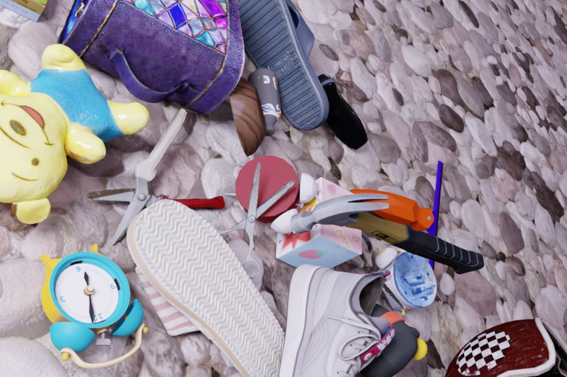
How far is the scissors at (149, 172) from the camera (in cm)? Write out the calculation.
Edges: (111, 244), (222, 197)
Physical size across the line of sight ≈ 14.7 cm
Apparent size = √((222 − 111)² + (244 − 197)²) = 121 px
Focal length ≈ 610 px
Depth = focal length × physical size / apparent size = 610 × 14.7 / 121 = 74.1 cm
